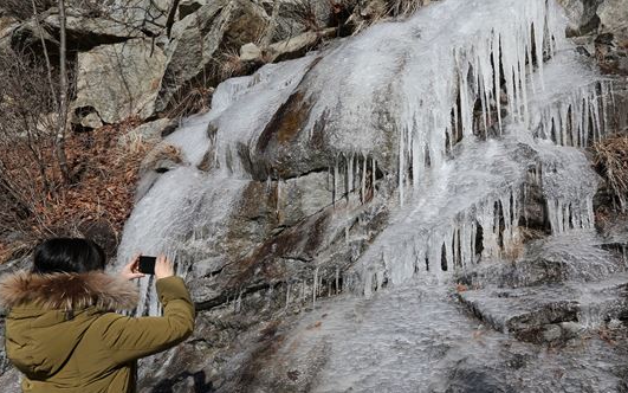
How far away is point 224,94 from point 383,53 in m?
4.01

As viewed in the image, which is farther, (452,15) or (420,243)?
(452,15)

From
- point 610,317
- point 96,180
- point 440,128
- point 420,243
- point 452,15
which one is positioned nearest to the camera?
point 610,317

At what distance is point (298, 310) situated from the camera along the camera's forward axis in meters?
5.15

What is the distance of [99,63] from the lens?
11704 millimetres

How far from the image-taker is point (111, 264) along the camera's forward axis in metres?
6.88

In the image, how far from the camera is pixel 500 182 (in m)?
5.13

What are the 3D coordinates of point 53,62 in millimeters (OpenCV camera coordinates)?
(-5725, -2954, 12099)

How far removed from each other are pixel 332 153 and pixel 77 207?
14.3 feet

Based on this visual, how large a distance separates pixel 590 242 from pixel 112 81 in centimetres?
1007

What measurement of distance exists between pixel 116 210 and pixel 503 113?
5.46 m

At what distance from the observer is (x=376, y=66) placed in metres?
6.57

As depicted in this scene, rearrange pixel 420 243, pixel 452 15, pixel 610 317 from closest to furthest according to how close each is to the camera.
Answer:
pixel 610 317 < pixel 420 243 < pixel 452 15

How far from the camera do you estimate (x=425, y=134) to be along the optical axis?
229 inches

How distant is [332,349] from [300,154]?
2580 mm

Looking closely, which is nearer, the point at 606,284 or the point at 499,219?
the point at 606,284

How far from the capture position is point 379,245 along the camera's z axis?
5176 millimetres

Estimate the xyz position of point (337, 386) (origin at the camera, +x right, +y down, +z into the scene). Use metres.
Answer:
(0.16, 1.30, 3.75)

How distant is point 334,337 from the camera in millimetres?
4336

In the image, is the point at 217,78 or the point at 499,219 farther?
the point at 217,78

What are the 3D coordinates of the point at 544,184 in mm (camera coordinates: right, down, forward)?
(2112, -114, 5017)

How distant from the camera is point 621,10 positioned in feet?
20.4

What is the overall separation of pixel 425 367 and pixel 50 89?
9.06 meters
